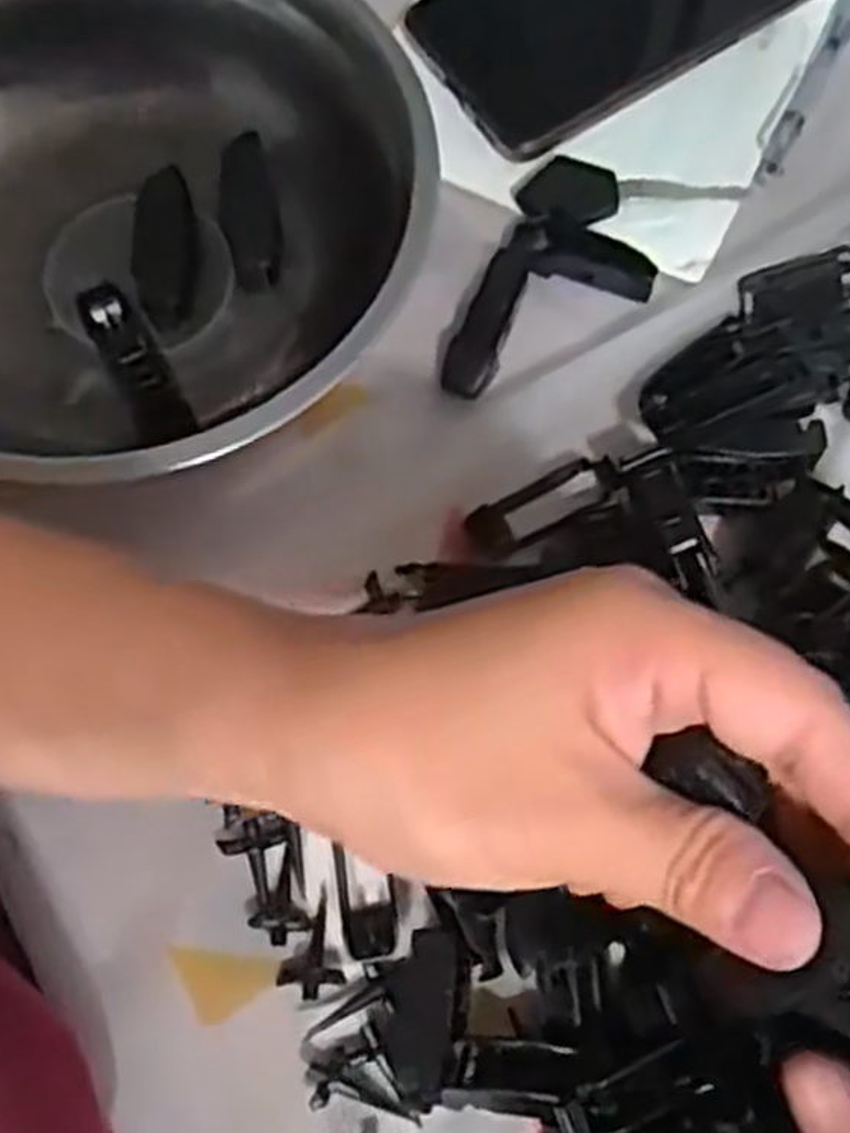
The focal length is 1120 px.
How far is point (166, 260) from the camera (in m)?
0.390
